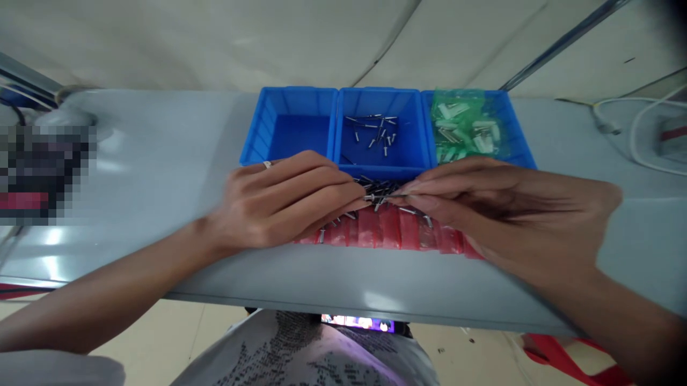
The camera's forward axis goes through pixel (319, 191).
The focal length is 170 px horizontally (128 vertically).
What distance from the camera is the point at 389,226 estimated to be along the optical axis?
0.600 feet

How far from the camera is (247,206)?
0.093 m

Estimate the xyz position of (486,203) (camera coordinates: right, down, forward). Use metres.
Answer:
(0.127, 0.012, 0.129)

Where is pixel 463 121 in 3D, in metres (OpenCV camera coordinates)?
(0.160, -0.104, 0.189)

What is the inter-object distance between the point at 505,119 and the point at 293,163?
256 millimetres

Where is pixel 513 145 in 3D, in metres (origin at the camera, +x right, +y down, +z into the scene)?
(0.204, -0.065, 0.180)

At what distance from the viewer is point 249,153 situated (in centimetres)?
18.4

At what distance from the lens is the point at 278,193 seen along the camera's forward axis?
0.096 m

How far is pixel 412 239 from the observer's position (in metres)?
0.177

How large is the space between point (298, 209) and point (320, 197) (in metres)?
0.015

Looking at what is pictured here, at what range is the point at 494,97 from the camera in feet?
0.672

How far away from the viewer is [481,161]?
107mm

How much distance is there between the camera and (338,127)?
0.621 ft

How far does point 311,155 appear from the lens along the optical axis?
0.110m
